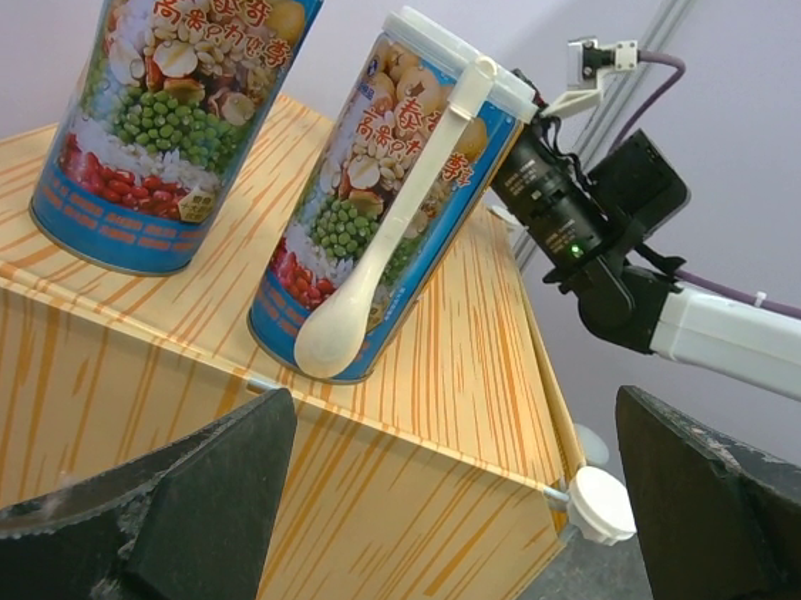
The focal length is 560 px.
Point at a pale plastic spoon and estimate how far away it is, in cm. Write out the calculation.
Location: (330, 336)
Edge pixels: (307, 375), (496, 77)
Apparent size = √((496 - 307)² + (375 - 77)²) = 353 px
Actual size ≈ 13.3 cm
Depth = focal length × actual size / apparent size = 560 × 13.3 / 353 = 21.1 cm
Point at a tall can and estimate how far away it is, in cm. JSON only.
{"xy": [188, 66], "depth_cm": 19.1}
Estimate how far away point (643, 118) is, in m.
0.907
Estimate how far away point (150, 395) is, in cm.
20.8
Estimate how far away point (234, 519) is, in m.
0.112
